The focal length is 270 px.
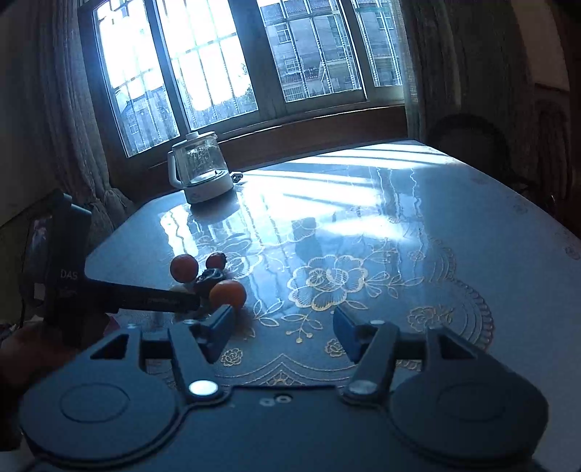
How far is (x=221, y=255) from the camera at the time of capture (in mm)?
345

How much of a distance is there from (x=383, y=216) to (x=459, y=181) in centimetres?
20.1

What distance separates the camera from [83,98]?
967mm

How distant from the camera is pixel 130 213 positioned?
1.267 meters

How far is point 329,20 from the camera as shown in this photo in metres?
0.986

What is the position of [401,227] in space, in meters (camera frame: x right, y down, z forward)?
(0.153, -0.029, 0.336)

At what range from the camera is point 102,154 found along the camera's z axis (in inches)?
45.87

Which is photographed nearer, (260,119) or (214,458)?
(214,458)

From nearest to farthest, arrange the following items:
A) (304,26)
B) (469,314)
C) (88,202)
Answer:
(469,314) → (304,26) → (88,202)

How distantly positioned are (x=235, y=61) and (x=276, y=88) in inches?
10.80

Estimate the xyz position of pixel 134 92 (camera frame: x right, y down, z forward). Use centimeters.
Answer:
(-84.0, -87.0, 114.2)

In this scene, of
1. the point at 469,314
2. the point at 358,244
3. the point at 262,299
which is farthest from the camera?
the point at 358,244

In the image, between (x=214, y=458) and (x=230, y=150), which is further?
(x=230, y=150)

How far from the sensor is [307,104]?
3.775 feet

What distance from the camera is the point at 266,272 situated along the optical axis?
0.326 metres

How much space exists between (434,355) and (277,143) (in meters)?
1.221

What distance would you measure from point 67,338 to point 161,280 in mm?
214

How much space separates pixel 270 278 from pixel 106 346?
0.247 m

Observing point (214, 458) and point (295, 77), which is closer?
point (214, 458)

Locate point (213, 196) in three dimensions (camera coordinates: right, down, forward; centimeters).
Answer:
(-17.8, -12.7, 63.7)

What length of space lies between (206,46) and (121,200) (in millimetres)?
937

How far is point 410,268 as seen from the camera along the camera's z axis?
260mm

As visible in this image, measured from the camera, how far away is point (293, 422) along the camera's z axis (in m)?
0.047
